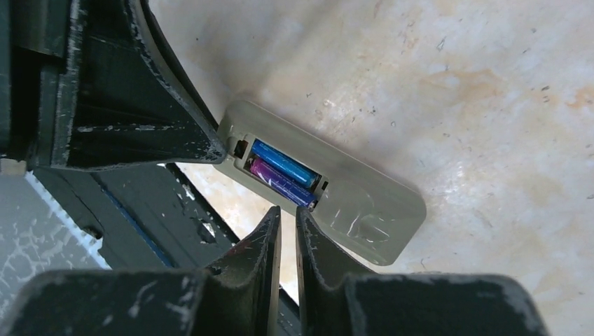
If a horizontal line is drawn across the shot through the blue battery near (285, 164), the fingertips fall below it.
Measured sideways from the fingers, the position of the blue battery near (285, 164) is 0.003 m to the left.
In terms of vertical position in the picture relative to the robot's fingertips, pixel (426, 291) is further down.
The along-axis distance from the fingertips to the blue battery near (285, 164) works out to 0.034 m.
